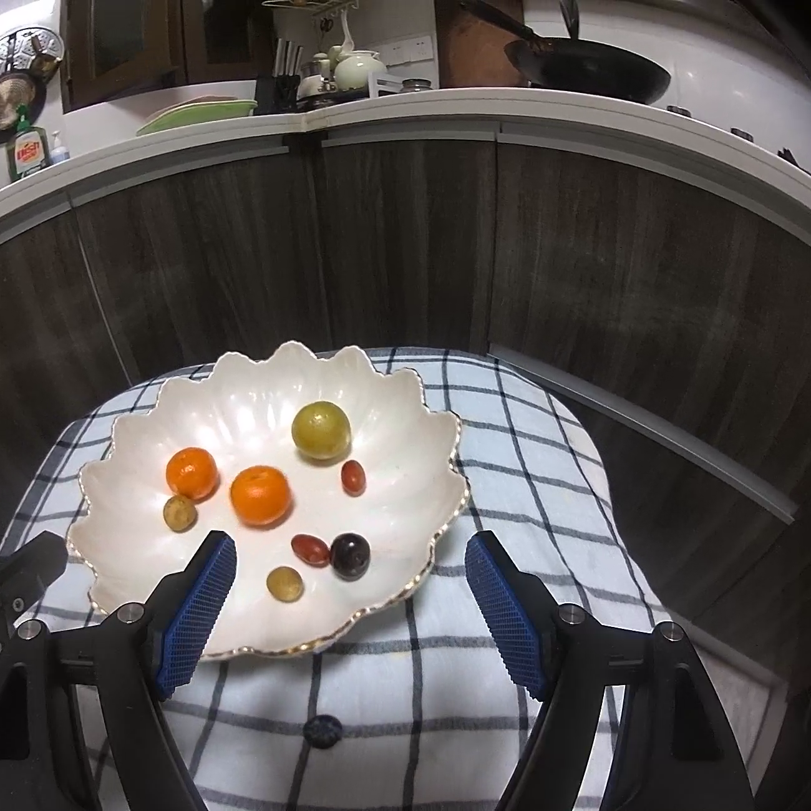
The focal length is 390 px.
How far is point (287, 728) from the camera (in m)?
0.17
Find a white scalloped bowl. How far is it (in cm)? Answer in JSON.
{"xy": [270, 387], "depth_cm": 35.7}
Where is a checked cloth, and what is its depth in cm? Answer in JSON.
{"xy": [520, 487], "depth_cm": 28.7}
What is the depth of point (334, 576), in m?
0.24
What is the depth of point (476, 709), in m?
0.17
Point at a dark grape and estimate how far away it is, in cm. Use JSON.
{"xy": [322, 730], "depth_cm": 15.8}
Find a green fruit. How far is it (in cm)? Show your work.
Location: (321, 430)
Edge pixels: (321, 401), (321, 464)
Size in the image = 464 - 401 = 63 px
Actual size ≈ 5.2 cm
Depth = focal length * actual size / size in the image = 390 * 5.2 / 63 = 32.2 cm
